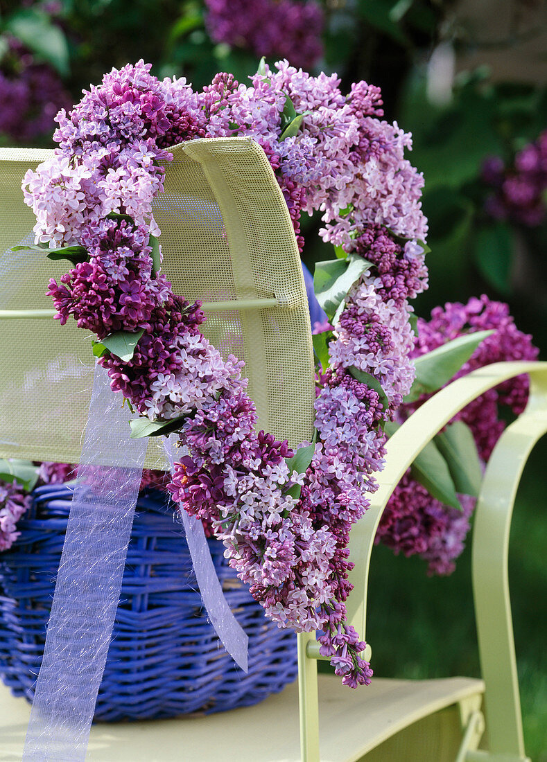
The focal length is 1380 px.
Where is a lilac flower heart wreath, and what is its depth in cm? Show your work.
Location: (206, 386)
Edges: (179, 79), (349, 683)
Apparent span = sqrt((349 - 179)**2 + (683 - 79)**2) = 627 px
Physical span ~ 35.7 cm
Depth = focal length * physical span / apparent span = 1380 * 35.7 / 627 = 78.6 cm
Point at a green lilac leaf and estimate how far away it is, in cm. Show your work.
Location: (443, 364)
Edges: (404, 397), (493, 330)
Apparent span = sqrt((493 - 404)**2 + (397 - 330)**2) = 111 px
Physical span ~ 8.7 cm
Depth = focal length * physical span / apparent span = 1380 * 8.7 / 111 = 108.2 cm
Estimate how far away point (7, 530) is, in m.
0.974
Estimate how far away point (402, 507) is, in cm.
110.9
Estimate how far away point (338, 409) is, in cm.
84.1
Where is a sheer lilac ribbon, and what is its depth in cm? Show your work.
Location: (212, 583)
Edges: (164, 441), (244, 670)
Apparent span = sqrt((244 - 164)**2 + (670 - 441)**2) = 243 px
Physical span ~ 15.5 cm
Depth = focal length * physical span / apparent span = 1380 * 15.5 / 243 = 88.0 cm
